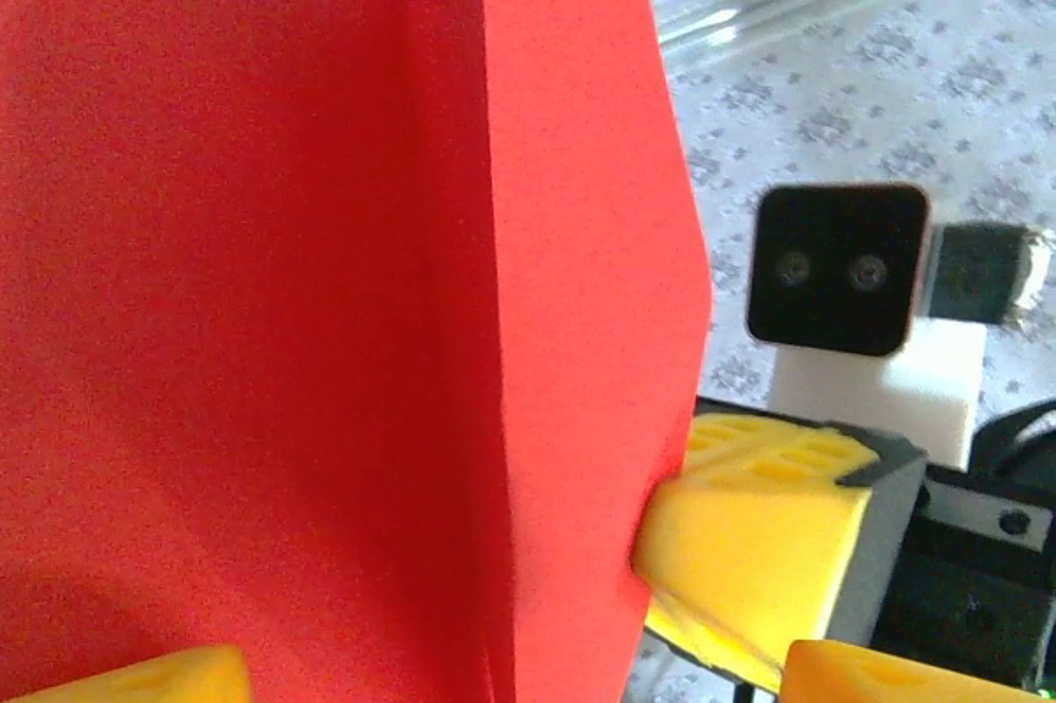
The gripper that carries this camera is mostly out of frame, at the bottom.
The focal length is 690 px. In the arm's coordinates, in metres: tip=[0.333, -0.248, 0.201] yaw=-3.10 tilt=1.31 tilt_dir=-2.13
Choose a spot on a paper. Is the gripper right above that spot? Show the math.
Paper: pixel (285, 352)
Going straight down, the gripper lands at: (340, 691)
Gap right in the picture ≈ -0.030 m
Gap up in the picture ≈ 0.040 m
Picture right, in the arm's axes = (cos(yaw), sin(yaw)) = (cos(-3.10), sin(-3.10)) = (-0.999, -0.042)
Picture up, in the arm's axes = (-sin(yaw), cos(yaw)) = (0.042, -0.999)
Move = gap right × picture right + gap up × picture up = -0.030 × (-0.999, -0.042) + 0.040 × (0.042, -0.999) = (0.032, -0.039) m
New position = tip + move = (0.333, -0.248) + (0.032, -0.039) = (0.365, -0.287) m
Distance to move = √(0.032² + (-0.039)²) = 0.050 m
Lined up (within 0.02 m)? 0.050 ≥ 0.02, so no
